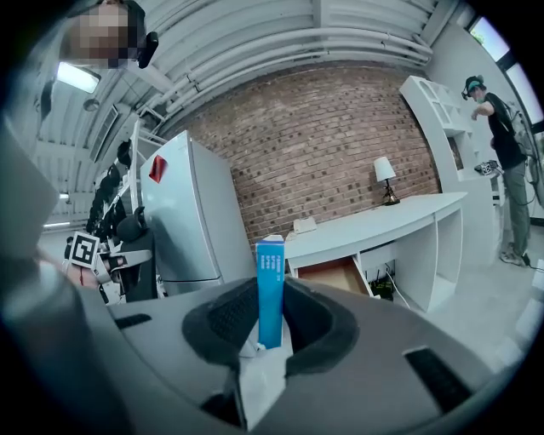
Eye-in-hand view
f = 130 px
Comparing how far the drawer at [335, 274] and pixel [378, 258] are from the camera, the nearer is the drawer at [335, 274].
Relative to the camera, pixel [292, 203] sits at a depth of 107.5 cm.
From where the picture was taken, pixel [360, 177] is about 94.6 cm away.
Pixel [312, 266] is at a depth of 66.7 cm.
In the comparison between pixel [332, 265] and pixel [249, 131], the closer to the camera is pixel [332, 265].
